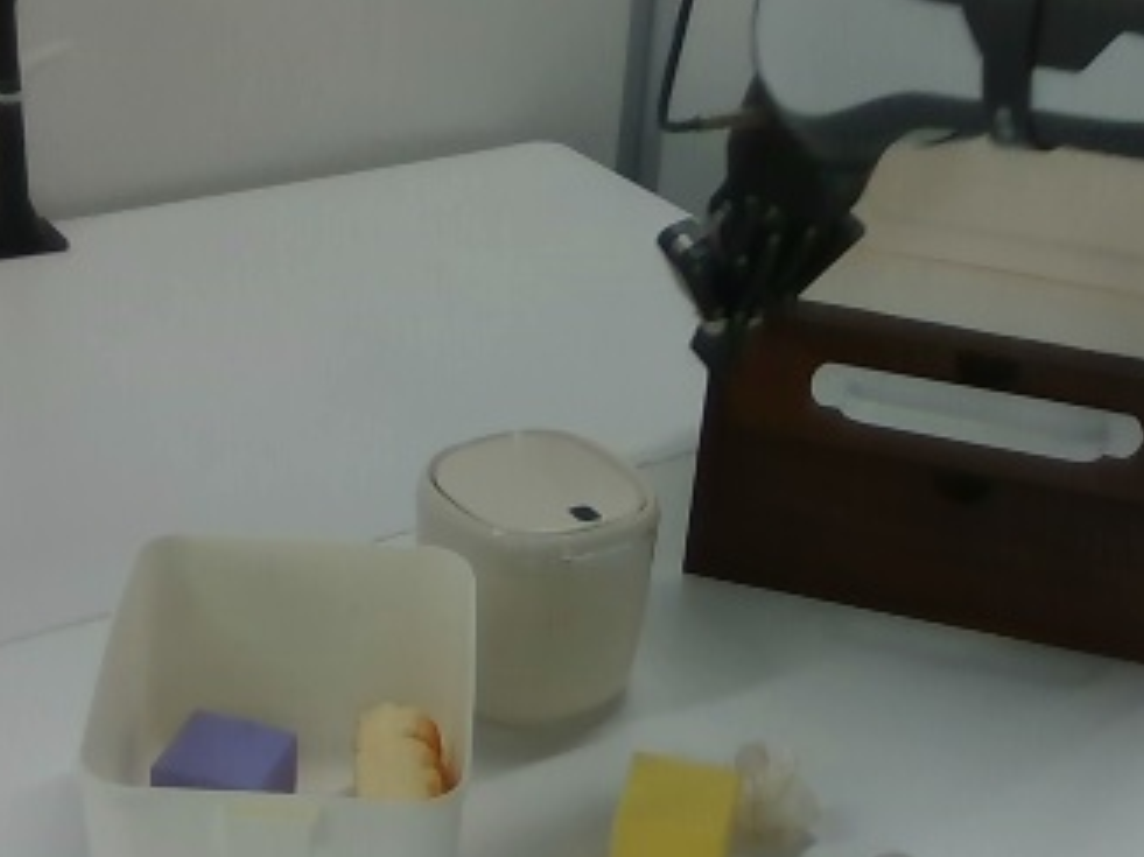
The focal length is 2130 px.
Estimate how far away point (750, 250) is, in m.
1.090
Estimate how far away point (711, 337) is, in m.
1.144
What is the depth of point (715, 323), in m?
1.136
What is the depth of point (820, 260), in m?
1.133
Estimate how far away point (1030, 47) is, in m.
0.782
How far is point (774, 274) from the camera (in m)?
1.118
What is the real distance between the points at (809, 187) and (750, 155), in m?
0.034
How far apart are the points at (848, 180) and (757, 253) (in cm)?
6.8
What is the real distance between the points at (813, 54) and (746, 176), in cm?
20.2
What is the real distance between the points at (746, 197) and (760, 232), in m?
0.028
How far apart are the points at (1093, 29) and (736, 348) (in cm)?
41.2
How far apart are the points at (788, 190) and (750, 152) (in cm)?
2.7
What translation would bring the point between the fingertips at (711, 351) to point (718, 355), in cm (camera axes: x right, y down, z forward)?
0.3, 0.4, -1.6
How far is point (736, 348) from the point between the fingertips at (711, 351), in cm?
1.7
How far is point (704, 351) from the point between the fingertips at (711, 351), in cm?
1.9
